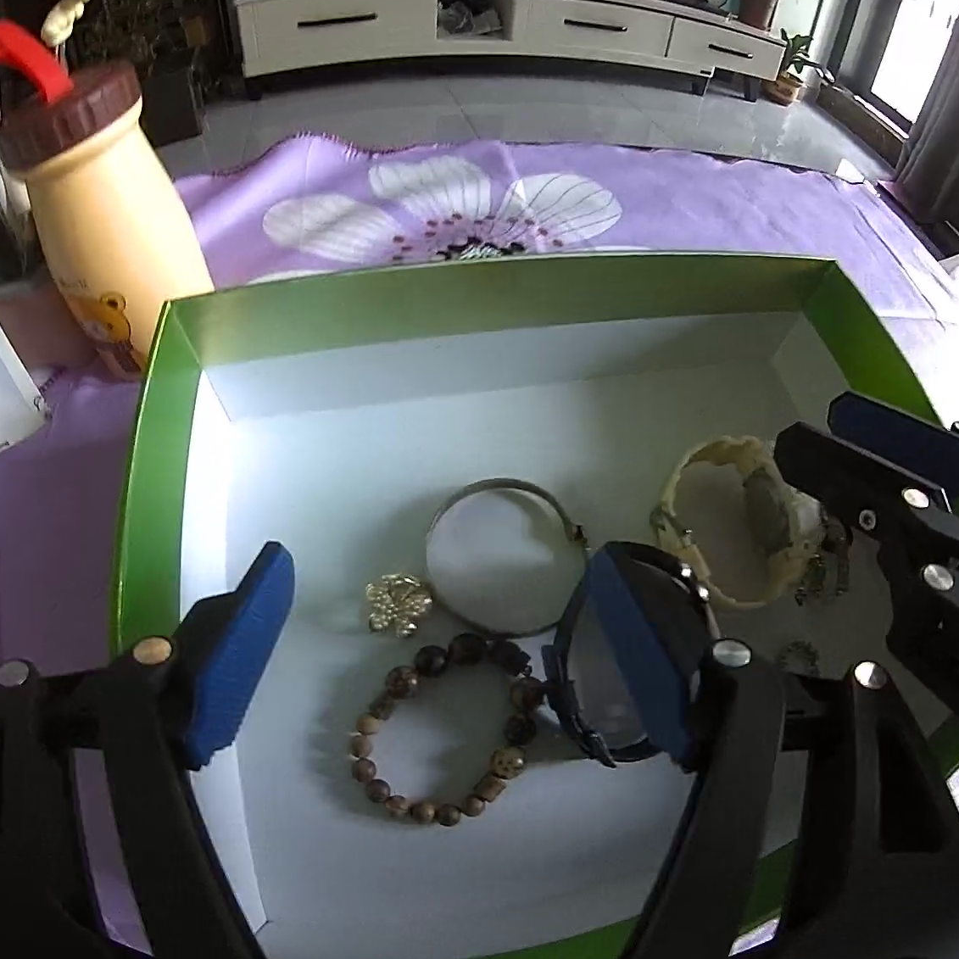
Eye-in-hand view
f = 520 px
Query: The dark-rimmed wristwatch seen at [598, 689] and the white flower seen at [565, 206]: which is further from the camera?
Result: The white flower, I'd say.
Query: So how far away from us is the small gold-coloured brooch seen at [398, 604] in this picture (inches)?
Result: Looks like 6.3 inches.
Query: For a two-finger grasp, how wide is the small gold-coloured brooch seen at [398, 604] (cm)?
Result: 2.1 centimeters, roughly.
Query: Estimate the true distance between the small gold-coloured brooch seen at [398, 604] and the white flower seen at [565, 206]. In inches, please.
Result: That's roughly 10.2 inches.
